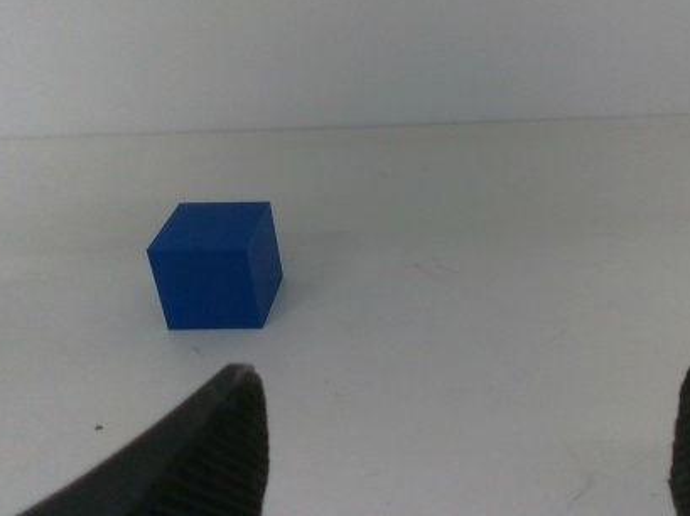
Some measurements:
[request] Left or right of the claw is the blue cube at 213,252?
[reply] left
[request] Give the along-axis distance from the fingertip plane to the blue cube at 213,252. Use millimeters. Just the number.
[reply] 255
